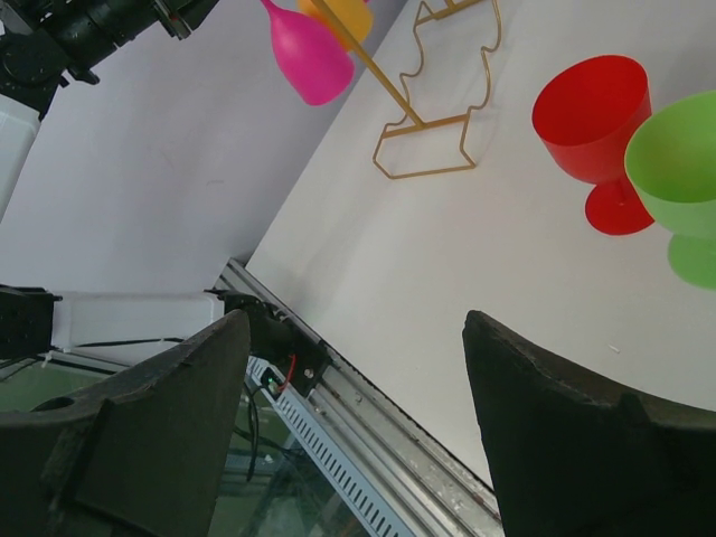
pixel [620, 424] compared to pixel [161, 388], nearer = pixel [620, 424]
pixel [300, 307] depth (from camera) = 0.723 metres
pixel [661, 76] depth (from camera) = 0.478 metres
pixel [92, 520] z-depth = 0.065 metres
line length pixel [300, 307] to pixel [620, 424] = 0.678 metres
